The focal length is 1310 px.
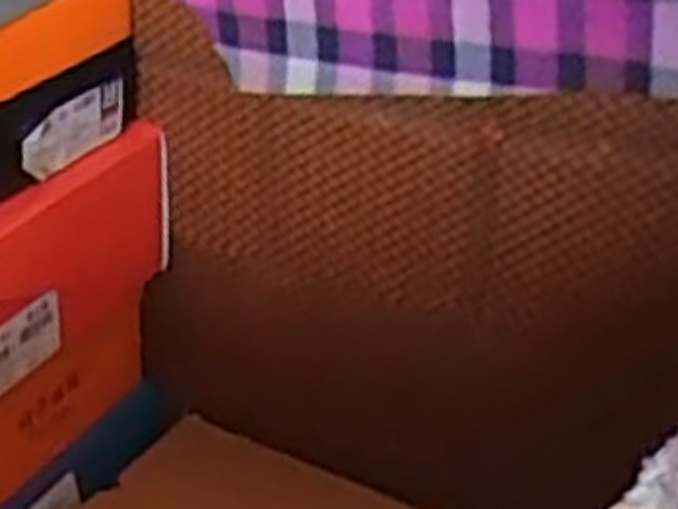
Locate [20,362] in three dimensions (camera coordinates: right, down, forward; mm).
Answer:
(-208, 71, 845)

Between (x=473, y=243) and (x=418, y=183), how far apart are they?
0.173 ft

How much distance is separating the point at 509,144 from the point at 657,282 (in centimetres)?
11.9

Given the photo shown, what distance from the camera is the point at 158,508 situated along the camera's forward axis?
0.94m

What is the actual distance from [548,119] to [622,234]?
84mm

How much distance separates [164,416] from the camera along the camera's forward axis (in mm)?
1043

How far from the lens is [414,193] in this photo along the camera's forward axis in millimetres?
886

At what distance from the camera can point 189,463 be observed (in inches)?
39.09

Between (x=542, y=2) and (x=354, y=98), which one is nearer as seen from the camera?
(x=542, y=2)

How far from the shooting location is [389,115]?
858 mm

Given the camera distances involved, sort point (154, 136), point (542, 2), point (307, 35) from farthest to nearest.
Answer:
point (154, 136)
point (307, 35)
point (542, 2)

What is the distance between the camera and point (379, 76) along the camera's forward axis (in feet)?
2.73

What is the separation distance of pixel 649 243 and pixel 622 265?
0.080 feet

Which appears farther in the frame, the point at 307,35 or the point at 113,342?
the point at 113,342

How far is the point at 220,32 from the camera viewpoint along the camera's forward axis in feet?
2.89

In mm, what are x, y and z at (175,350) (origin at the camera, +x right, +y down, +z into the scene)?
(-128, 76, 1034)

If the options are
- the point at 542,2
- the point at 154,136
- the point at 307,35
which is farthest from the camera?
the point at 154,136

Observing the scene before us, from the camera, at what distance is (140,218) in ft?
3.11

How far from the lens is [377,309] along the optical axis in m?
0.94

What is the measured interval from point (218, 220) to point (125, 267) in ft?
0.26

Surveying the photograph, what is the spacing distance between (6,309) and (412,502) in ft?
1.09

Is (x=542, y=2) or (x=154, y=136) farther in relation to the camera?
(x=154, y=136)

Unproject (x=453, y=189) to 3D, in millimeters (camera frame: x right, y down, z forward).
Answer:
(72, -43, 872)
